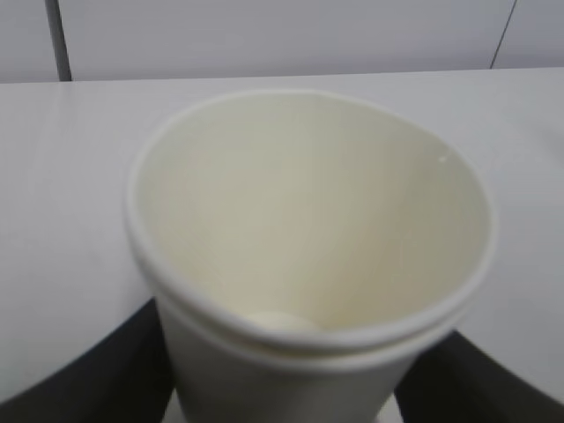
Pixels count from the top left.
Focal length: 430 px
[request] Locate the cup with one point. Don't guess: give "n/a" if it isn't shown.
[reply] (309, 228)
